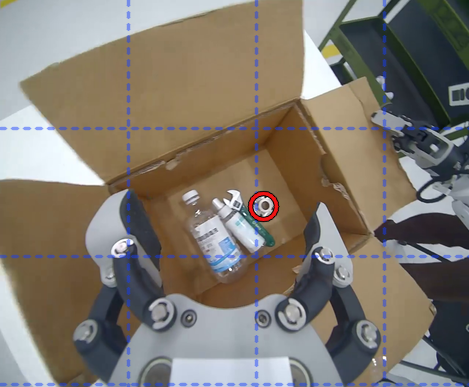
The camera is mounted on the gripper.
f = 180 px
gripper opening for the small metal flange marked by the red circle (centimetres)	6
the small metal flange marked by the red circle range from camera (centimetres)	39
